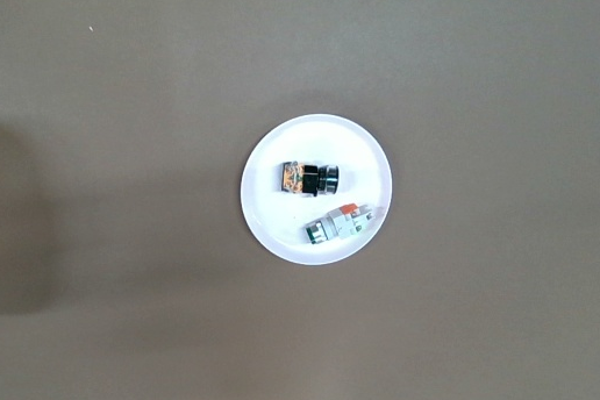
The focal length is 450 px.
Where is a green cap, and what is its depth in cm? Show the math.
Location: (340, 225)
Edges: (310, 238), (373, 209)
Span in the image = √((373 − 310)² + (238 − 209)²) = 69 px
True span ≈ 8.6 cm
Depth = focal length × true span / span in the image = 450 × 8.6 / 69 = 56.1 cm
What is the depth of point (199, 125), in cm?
54.1
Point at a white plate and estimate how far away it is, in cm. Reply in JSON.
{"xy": [263, 211], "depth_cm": 56.7}
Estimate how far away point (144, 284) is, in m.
0.606
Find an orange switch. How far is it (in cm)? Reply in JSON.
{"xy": [307, 179], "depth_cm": 52.9}
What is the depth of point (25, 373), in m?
0.651
